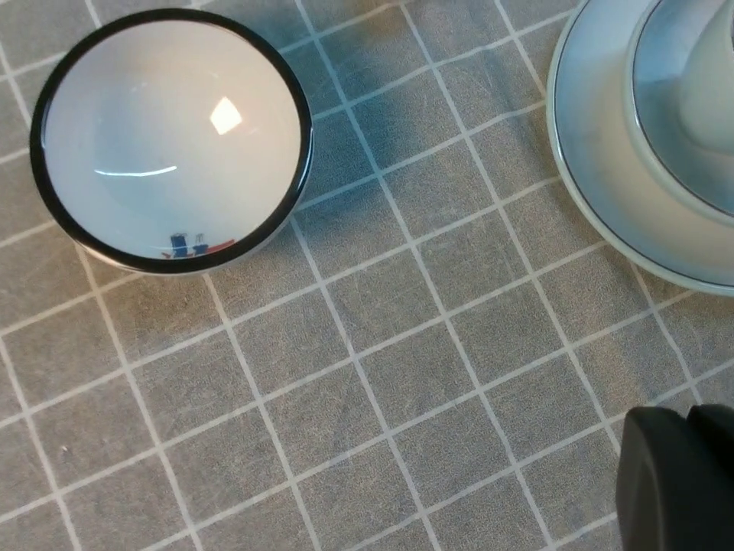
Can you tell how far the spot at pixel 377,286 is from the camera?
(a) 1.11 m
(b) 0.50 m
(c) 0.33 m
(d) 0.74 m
(c)
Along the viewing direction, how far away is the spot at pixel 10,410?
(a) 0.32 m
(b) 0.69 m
(a)
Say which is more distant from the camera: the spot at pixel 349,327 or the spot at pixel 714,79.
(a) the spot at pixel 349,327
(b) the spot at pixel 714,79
(a)
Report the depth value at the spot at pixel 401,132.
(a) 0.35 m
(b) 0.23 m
(a)
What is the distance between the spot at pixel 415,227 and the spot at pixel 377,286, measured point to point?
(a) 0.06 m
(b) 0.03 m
(b)
